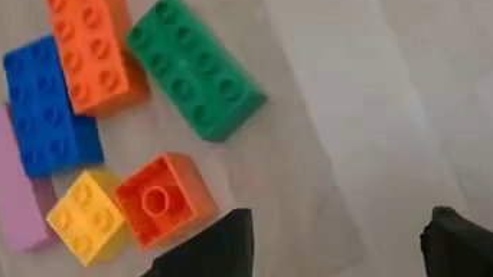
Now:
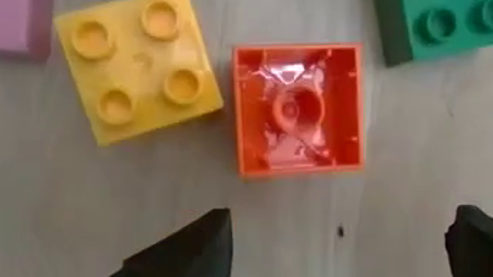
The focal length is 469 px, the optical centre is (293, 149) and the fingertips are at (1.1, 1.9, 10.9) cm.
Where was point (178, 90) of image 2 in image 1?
[100, 222]
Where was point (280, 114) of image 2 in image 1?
[147, 209]
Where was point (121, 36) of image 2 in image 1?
[71, 210]
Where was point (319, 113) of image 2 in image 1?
[162, 198]
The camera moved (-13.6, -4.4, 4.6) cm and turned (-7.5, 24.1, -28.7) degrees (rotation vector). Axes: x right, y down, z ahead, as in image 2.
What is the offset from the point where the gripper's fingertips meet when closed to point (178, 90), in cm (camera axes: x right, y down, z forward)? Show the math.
Match in image 1: (100, 222)
Lens distortion: small
Corrected for the turn = (100, 222) rotated by (7.5, -24.1, 28.7) degrees = (-192, -22)
Disparity in x = -192 − 178 = -370 px
Pixels from centre = -192 − 293 = -485 px
Depth = (focal length × move right − pixels from centre × move ahead) ÷ disparity = (469 × (-13.6) − (-485) × 4.6) ÷ (-370) = (-6378.4 − (-2231)) ÷ (-370) = -4147.4 ÷ (-370) = 11.2 cm
Right of the camera = (x − centre x) × depth ÷ focal length = (178 − 293) × 11.2 ÷ 469 = -2.7 cm
Down from the camera = (y − centre y) × depth ÷ focal length = (90 − 149) × 11.2 ÷ 469 = -1.4 cm
Offset = (right, down, depth) − fingertips = (-2.7, -1.4, 11.2) − (1.1, 1.9, 10.9) = (-3.8, -3.3, 0.3) cm
If I closed now, would that point be between the fingertips? no
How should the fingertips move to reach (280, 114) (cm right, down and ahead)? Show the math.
Match in image 1: (147, 209)
Lens distortion: small
Corrected for the turn = (147, 209) rotated by (7.5, -24.1, 28.7) degrees = (-110, 0)
Disparity in x = -110 − 280 = -390 px
Pixels from centre = -110 − 293 = -403 px
Depth = (focal length × move right − pixels from centre × move ahead) ÷ disparity = (469 × (-13.6) − (-403) × 4.6) ÷ (-390) = (-6378.4 − (-1853.8)) ÷ (-390) = -4524.6 ÷ (-390) = 11.6 cm
Right of the camera = (x − centre x) × depth ÷ focal length = (280 − 293) × 11.6 ÷ 469 = -0.3 cm
Down from the camera = (y − centre y) × depth ÷ focal length = (114 − 149) × 11.6 ÷ 469 = -0.9 cm
Offset = (right, down, depth) − fingertips = (-0.3, -0.9, 11.6) − (1.1, 1.9, 10.9) = (-1.4, -2.8, 0.7) cm
If I closed now, would that point be between the fingertips? no
